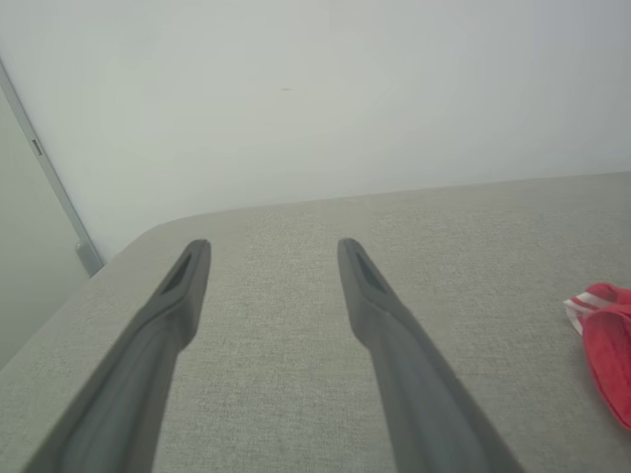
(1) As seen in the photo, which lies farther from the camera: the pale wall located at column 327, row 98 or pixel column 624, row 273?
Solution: pale wall located at column 327, row 98
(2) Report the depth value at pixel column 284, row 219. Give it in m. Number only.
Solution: 0.473
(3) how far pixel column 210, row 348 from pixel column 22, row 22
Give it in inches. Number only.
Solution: 32.2
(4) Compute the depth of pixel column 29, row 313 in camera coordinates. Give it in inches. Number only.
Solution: 26.7
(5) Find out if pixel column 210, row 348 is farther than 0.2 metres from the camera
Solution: yes
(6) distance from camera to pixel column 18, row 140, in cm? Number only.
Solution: 66.1
